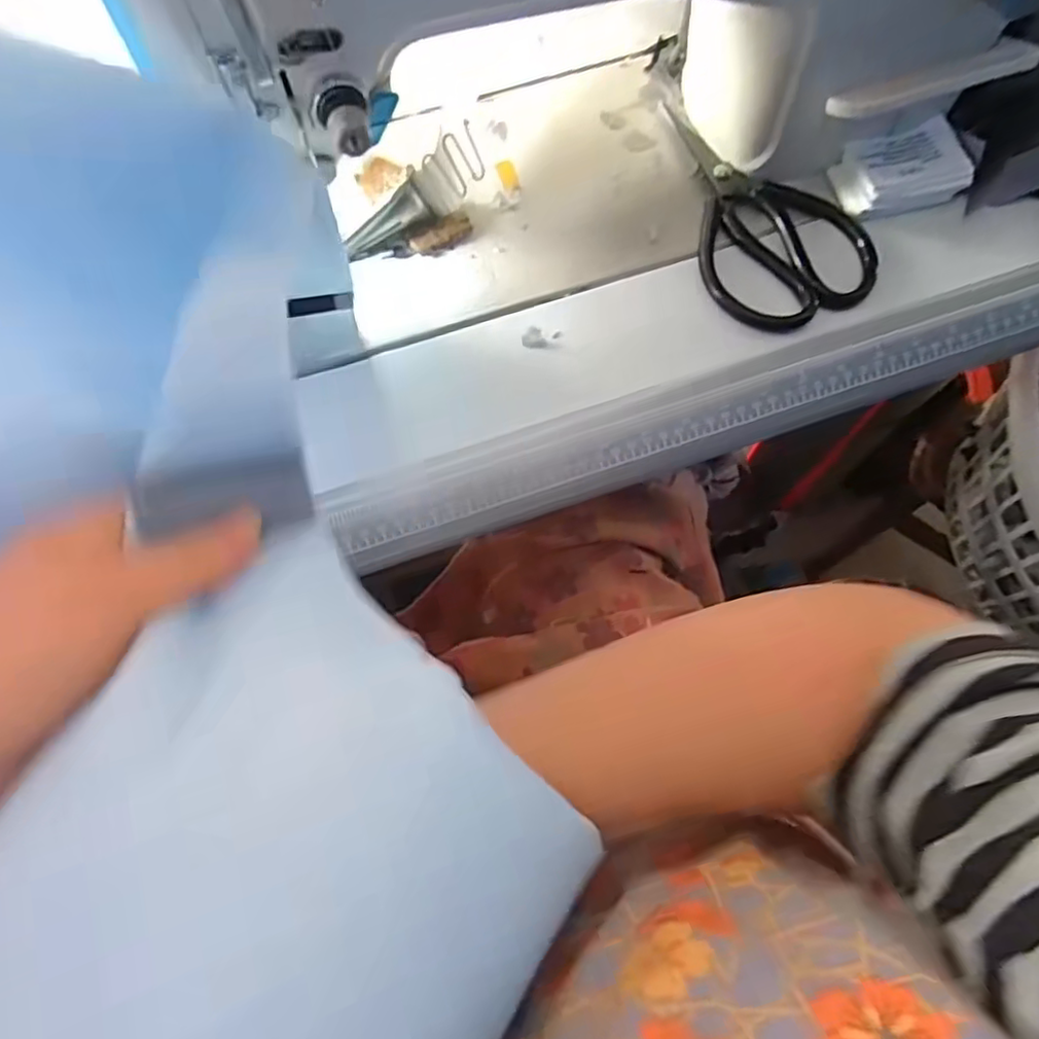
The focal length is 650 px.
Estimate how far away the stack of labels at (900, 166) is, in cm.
40.4
